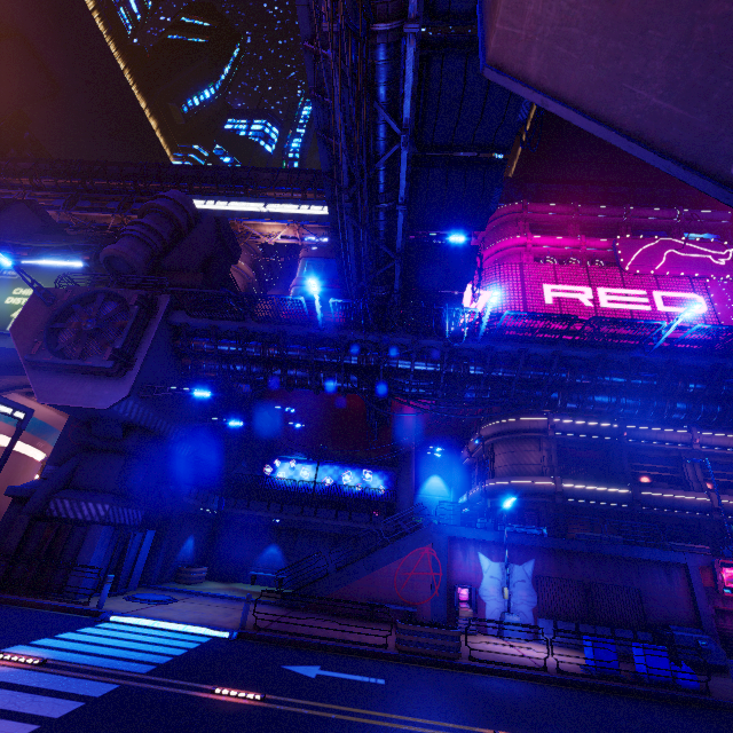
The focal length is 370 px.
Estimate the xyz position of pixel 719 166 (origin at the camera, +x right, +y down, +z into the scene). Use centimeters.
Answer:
(463, -262, 480)

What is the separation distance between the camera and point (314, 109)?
1470 cm

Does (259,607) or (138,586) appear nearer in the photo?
(259,607)

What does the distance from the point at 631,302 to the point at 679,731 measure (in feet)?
98.4

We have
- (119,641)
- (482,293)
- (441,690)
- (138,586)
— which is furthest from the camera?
(482,293)

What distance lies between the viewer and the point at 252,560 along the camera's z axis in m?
25.1

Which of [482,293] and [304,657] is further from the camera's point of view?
[482,293]

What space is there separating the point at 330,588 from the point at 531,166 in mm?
77561

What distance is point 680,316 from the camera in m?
14.7

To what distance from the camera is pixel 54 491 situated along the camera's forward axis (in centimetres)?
1788

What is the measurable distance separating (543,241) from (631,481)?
22.6 metres

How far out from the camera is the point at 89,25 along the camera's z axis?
65.4 metres

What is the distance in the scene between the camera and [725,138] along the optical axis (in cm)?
460

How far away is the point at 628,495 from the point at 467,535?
13554 millimetres

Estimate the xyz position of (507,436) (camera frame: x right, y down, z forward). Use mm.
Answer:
(11011, 5483, 28531)

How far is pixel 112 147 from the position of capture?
76.0 metres

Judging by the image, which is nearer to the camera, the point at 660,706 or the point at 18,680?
the point at 18,680

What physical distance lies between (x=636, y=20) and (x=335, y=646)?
16584mm

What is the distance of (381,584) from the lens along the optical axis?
61.2 ft

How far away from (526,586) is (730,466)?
20536 millimetres

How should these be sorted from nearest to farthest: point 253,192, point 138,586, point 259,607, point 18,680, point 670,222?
point 18,680
point 259,607
point 138,586
point 670,222
point 253,192

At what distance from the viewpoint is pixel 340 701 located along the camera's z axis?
8.52 meters

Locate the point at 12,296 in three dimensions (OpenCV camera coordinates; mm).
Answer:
(-23696, -4709, 24500)
